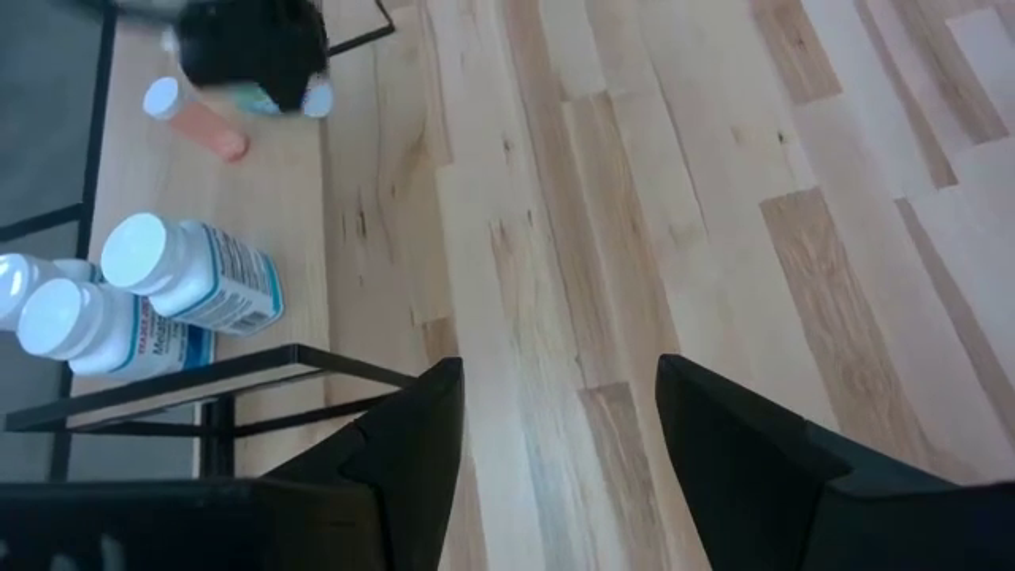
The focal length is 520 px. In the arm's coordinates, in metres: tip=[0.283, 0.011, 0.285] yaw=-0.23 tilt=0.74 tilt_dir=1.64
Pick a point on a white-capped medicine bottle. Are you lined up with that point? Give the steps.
White-capped medicine bottle: at (178, 262)
Where the gripper would land if it went straight down: (632, 448)
Error right in the image ≈ -0.203 m
Error up in the image ≈ 0.080 m
Image right, in the arm's axes = (cos(yaw), sin(yaw)) = (cos(-0.23), sin(-0.23)) = (0.974, -0.228)
Image up, in the arm's axes = (-sin(yaw), cos(yaw)) = (0.228, 0.974)
Move = error right × image right + error up × image up = -0.203 × (0.974, -0.228) + 0.080 × (0.228, 0.974) = (-0.179, 0.124) m
Goal = tip + move = (0.283, 0.011) + (-0.179, 0.124) = (0.104, 0.135) m
Length of the move = √((-0.179)² + 0.124²) = 0.218 m
Lined up (within 0.02 m)? 0.218 ≥ 0.02, so no
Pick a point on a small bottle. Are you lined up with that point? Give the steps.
Small bottle: at (199, 124)
Where the gripper would land if it went straight down: (632, 448)
Error right in the image ≈ -0.250 m
Error up in the image ≈ 0.196 m
Image right, in the arm's axes = (cos(yaw), sin(yaw)) = (cos(-0.23), sin(-0.23)) = (0.974, -0.228)
Image up, in the arm's axes = (-sin(yaw), cos(yaw)) = (0.228, 0.974)
Move = error right × image right + error up × image up = -0.250 × (0.974, -0.228) + 0.196 × (0.228, 0.974) = (-0.199, 0.248) m
Goal = tip + move = (0.283, 0.011) + (-0.199, 0.248) = (0.084, 0.259) m
Length of the move = √((-0.199)² + 0.248²) = 0.318 m
Lined up (within 0.02 m)? 0.318 ≥ 0.02, so no
